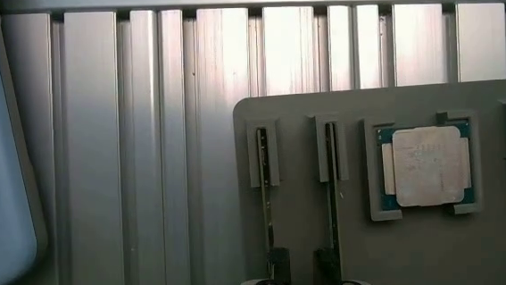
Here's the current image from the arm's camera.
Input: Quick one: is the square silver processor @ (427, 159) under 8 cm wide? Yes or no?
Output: yes
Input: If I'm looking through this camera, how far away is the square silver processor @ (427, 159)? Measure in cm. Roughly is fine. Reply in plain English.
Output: The depth is 19 cm.
